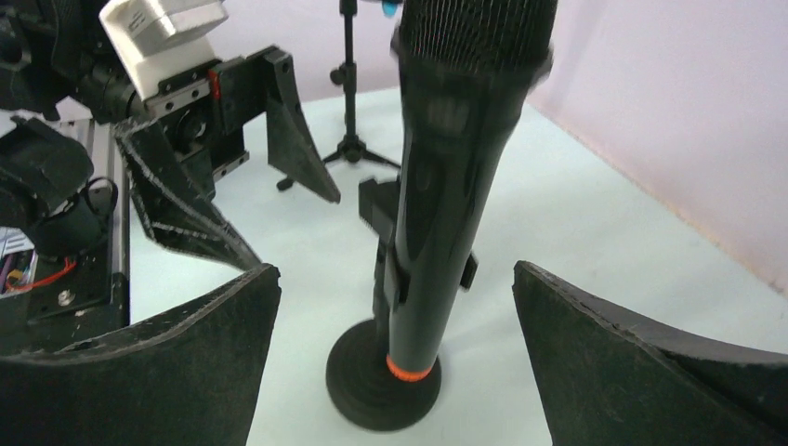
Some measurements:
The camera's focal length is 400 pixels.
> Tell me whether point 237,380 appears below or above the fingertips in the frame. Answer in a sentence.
Point 237,380 appears below the fingertips in the frame.
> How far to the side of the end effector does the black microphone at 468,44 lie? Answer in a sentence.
To line the gripper up with the black microphone at 468,44, it needs to move 0.020 metres to the right.
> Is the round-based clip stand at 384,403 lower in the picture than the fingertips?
Yes.
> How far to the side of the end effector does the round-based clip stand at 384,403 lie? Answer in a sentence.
To line the gripper up with the round-based clip stand at 384,403, it needs to move 0.011 metres to the left.
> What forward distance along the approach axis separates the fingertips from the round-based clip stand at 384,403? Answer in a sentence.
The forward distance from the fingertips along the gripper's axis to the round-based clip stand at 384,403 is 0.019 metres.
